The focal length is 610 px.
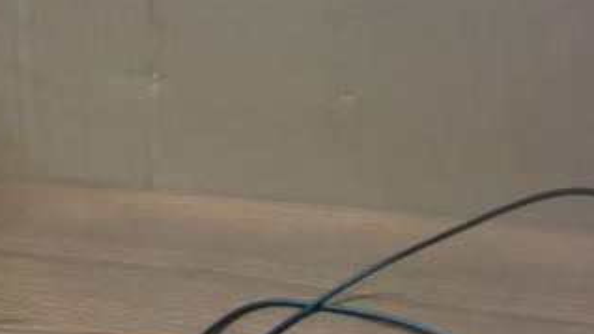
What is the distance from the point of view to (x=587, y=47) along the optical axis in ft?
1.947

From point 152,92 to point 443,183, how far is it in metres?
0.306

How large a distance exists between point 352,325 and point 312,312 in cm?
3.0

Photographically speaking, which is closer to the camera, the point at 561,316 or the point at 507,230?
the point at 561,316

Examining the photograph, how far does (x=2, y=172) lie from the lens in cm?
65.1

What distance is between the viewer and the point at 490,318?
0.478m

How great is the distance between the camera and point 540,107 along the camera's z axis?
611 mm

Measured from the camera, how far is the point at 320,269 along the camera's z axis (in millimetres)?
519

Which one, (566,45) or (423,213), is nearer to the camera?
(566,45)

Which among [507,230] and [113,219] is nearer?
[113,219]

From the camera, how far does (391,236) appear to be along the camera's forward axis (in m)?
0.592

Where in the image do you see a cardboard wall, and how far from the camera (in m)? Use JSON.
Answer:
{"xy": [335, 27], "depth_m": 0.594}

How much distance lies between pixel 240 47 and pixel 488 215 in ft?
0.967

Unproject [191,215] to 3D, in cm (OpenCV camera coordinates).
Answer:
(-10.6, 4.8, 59.5)

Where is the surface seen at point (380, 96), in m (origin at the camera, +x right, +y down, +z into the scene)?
(0.075, -0.067, 0.613)

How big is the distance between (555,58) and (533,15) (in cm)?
4.4

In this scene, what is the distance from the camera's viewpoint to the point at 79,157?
2.108 feet

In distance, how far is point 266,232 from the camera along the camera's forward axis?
57.4 cm

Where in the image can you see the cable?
[320,306]
